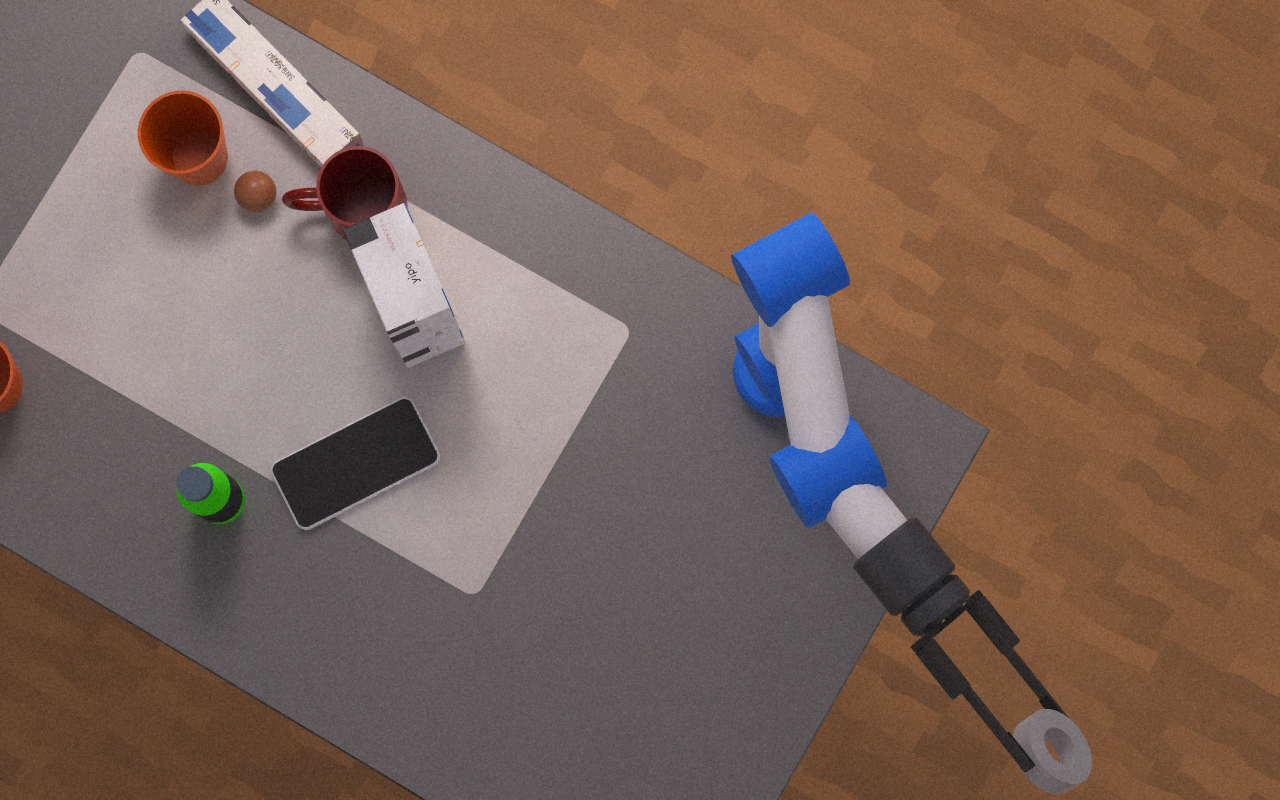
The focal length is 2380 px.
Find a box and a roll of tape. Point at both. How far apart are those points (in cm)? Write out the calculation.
Box: pixel (404, 285), depth ≈ 207.0 cm
Roll of tape: pixel (1064, 744), depth ≈ 187.3 cm
Gap across the image ≈ 65.5 cm
Depth gap = 207.0 − 187.3 = 19.7 cm
Straight-line distance = √(gap across the image² + depth gap²) = √(65.5² + 19.7²) = 68.4 cm
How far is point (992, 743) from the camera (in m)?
2.819
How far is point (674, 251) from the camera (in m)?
2.257
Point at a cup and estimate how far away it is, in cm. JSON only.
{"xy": [184, 137], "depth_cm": 226.9}
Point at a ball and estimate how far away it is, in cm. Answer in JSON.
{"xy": [255, 191], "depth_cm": 222.5}
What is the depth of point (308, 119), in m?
2.236
